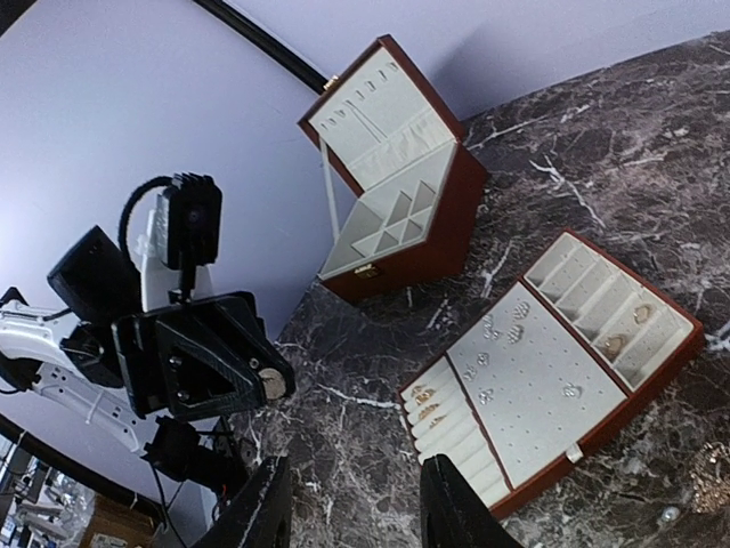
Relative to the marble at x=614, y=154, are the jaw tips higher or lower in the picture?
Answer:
lower
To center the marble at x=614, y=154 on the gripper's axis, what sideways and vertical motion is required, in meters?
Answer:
right by 0.255 and up by 0.059
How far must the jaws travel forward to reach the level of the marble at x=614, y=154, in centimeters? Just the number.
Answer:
27.4
